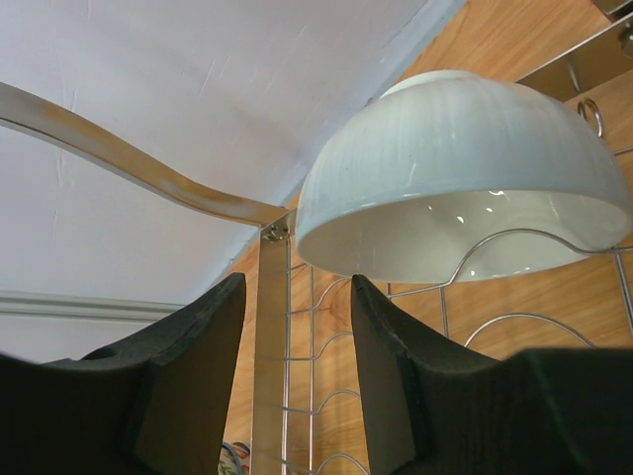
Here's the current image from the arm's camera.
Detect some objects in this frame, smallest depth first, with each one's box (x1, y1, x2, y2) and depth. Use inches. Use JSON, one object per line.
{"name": "white ceramic bowl", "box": [297, 71, 633, 283], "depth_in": 4.0}
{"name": "metal dish rack", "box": [0, 14, 633, 475], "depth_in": 12.0}

